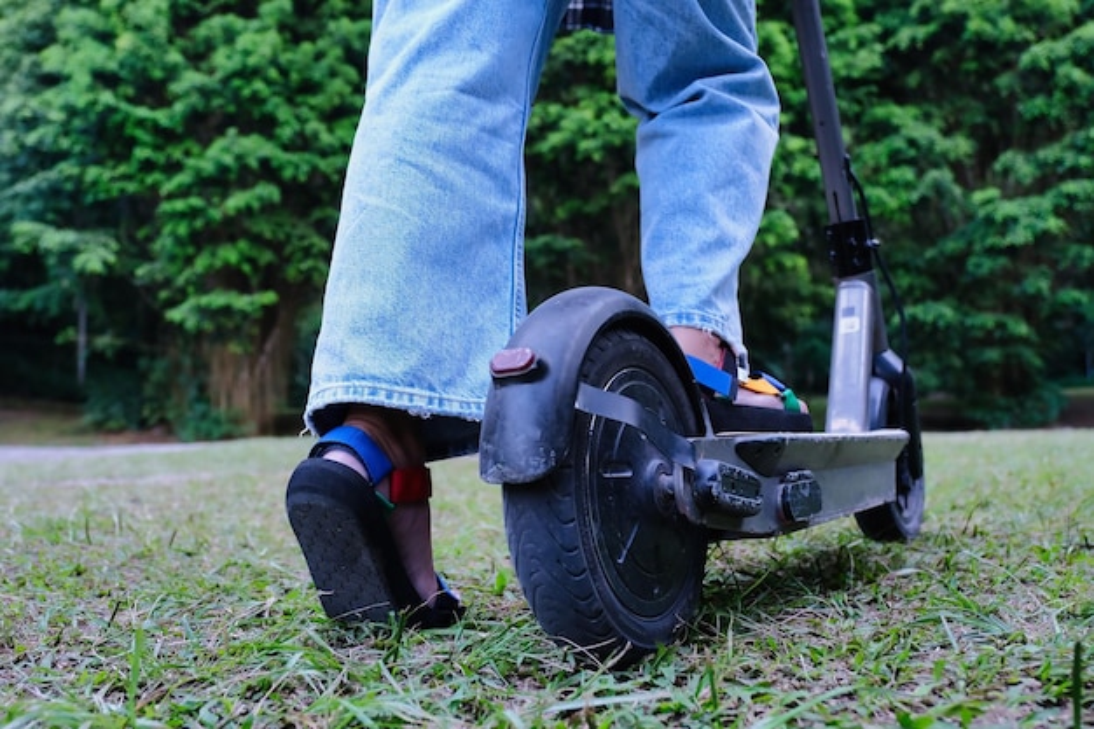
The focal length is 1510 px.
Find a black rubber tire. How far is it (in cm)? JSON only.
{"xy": [612, 518], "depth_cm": 111.5}
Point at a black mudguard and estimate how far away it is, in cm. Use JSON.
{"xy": [554, 380], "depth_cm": 108.6}
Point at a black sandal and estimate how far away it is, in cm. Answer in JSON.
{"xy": [360, 534], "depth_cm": 115.6}
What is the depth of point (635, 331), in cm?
118.3
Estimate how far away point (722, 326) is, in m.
1.32
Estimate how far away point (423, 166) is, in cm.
120.3
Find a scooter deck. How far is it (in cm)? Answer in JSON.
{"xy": [789, 479], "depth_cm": 128.6}
